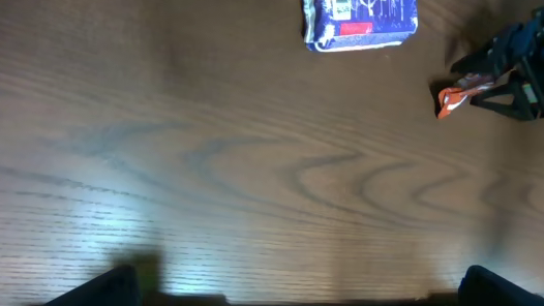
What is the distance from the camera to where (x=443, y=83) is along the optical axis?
0.455m

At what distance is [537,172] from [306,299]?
0.460m

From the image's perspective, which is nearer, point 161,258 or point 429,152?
point 161,258

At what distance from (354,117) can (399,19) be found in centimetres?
12.1

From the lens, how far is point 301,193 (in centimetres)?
40.2

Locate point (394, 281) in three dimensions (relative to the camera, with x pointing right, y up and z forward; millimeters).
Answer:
(176, -185, 463)

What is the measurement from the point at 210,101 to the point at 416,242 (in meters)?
0.347

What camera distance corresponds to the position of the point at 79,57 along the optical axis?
0.317 metres

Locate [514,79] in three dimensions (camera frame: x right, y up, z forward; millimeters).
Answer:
(274, 84, 359)

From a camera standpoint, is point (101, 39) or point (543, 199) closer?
point (101, 39)

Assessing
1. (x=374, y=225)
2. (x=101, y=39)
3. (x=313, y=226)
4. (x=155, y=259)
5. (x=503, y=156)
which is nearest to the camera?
(x=101, y=39)

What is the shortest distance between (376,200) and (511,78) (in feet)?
0.699

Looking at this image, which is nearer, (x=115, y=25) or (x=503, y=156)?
(x=115, y=25)

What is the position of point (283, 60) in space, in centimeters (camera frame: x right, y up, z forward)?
(1.4, 10.3, 37.8)

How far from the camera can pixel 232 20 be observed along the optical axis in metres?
0.356

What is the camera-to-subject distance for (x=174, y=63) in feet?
1.124

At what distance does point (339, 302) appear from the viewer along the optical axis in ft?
1.431

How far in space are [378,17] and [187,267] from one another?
1.101 feet

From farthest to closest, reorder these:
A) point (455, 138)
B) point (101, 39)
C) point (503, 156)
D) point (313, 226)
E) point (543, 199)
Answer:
1. point (543, 199)
2. point (503, 156)
3. point (455, 138)
4. point (313, 226)
5. point (101, 39)

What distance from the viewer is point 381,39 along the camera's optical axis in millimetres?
375

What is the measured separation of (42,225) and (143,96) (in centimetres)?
15.0

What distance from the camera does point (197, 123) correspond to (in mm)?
355

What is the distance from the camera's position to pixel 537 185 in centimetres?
54.7
